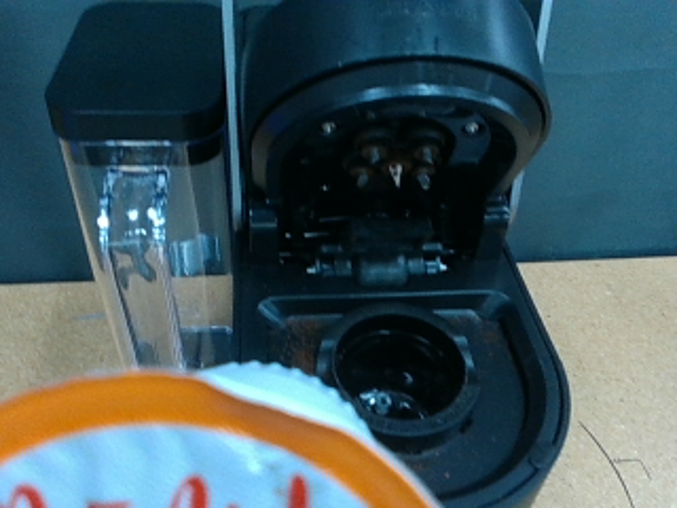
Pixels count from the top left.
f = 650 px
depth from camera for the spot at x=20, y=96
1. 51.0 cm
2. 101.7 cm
1
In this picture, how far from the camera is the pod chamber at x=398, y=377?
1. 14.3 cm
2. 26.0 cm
2
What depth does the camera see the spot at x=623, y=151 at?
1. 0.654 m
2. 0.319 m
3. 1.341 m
1
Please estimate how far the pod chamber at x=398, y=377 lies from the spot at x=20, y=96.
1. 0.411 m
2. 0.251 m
1
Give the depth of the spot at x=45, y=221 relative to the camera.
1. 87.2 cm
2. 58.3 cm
2
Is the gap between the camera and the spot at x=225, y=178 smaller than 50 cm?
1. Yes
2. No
1
